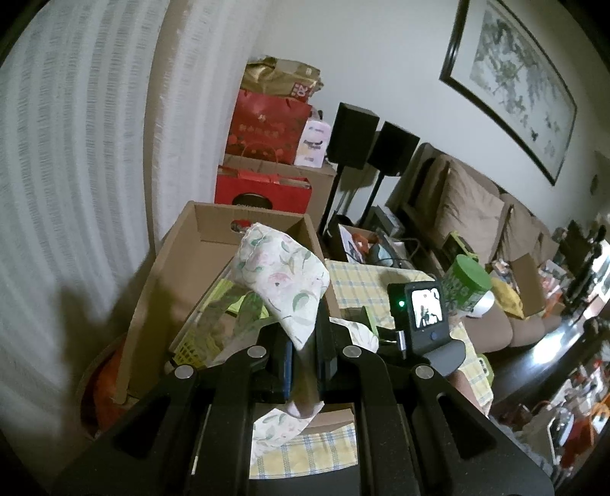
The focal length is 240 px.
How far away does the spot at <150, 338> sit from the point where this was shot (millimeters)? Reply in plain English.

208 mm, roughly.

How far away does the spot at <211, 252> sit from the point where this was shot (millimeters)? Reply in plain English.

429 mm, roughly.

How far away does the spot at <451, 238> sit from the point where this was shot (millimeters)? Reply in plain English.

724 mm, roughly.

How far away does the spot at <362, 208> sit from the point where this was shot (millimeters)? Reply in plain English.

1282 mm, roughly.

